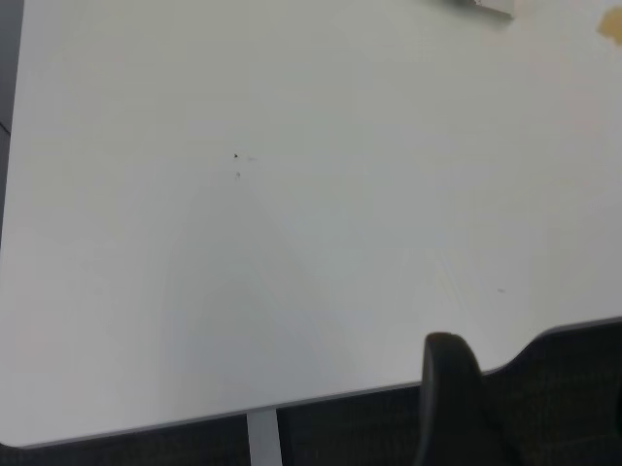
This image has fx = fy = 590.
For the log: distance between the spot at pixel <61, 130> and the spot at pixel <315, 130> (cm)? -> It's about 24.5 centimetres.
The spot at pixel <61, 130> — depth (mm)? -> Close to 578 millimetres.
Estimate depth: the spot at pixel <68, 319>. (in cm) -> Depth: 49.4 centimetres.
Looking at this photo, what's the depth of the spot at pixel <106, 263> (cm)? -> Roughly 51.4 centimetres from the viewpoint.
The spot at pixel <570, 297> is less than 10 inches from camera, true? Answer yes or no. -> No
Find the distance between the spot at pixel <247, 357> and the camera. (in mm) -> The camera is 471 millimetres from the spot at pixel <247, 357>.
